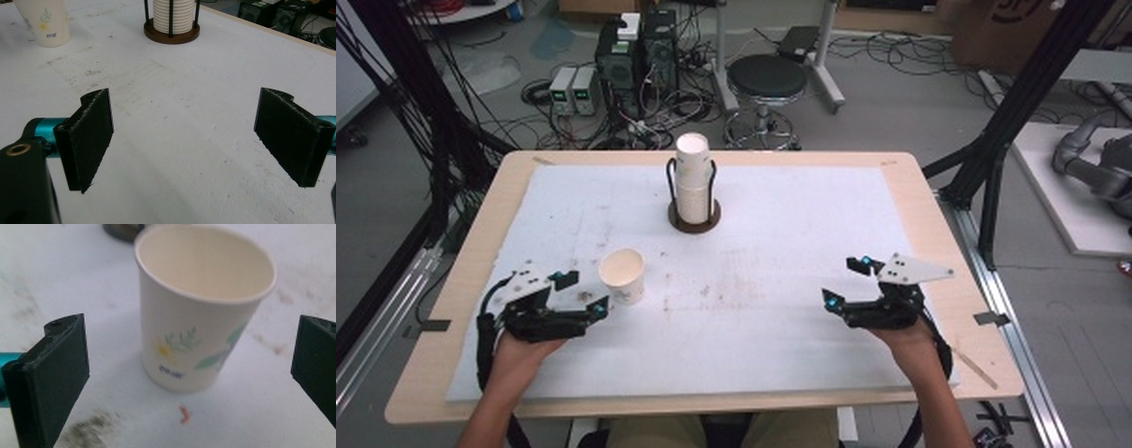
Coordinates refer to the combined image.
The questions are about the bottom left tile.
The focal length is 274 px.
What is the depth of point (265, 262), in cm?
14.0
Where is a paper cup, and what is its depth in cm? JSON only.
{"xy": [202, 308], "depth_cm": 11.4}
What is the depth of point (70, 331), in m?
0.09
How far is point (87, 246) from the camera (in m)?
0.29
